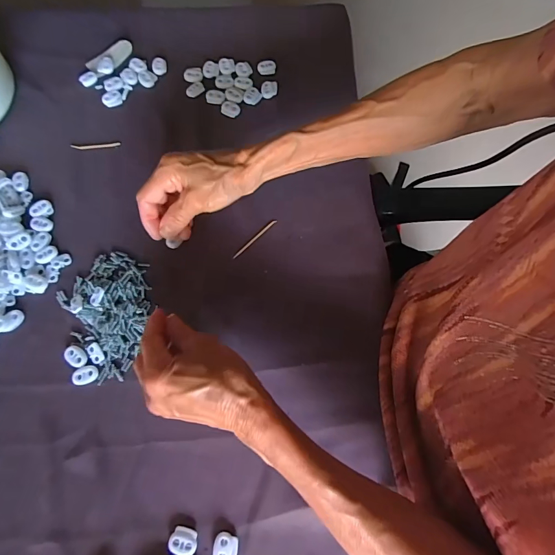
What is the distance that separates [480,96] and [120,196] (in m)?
0.356

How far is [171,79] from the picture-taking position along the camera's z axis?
0.451 m

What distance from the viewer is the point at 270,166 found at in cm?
34.5

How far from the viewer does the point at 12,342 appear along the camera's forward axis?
1.178 ft

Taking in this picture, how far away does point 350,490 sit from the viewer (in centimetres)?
26.8

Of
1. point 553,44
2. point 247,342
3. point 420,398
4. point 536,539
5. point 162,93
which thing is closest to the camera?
point 536,539

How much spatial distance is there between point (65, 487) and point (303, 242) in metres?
0.306

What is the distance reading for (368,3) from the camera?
54.64 inches

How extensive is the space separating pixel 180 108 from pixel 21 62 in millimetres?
191

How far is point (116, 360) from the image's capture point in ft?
1.168

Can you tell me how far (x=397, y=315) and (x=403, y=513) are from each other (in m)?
0.159

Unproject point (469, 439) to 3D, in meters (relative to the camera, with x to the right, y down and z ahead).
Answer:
(0.126, 0.107, 0.263)

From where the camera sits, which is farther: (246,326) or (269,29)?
(269,29)

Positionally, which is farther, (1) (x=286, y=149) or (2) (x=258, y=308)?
(2) (x=258, y=308)

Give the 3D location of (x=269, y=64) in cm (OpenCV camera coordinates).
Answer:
(-1.0, -25.8, 45.9)

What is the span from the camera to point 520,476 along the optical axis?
22.2 centimetres

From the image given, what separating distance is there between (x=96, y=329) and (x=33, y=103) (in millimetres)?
279

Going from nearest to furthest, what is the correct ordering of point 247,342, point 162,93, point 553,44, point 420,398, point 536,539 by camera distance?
point 536,539 → point 553,44 → point 420,398 → point 247,342 → point 162,93

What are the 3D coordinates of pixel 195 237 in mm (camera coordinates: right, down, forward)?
(-83, -40, 389)

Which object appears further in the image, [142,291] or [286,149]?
[142,291]

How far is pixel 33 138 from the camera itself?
0.413 meters

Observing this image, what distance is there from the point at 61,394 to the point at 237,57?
41.3cm

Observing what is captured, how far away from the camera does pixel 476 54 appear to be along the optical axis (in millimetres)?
316
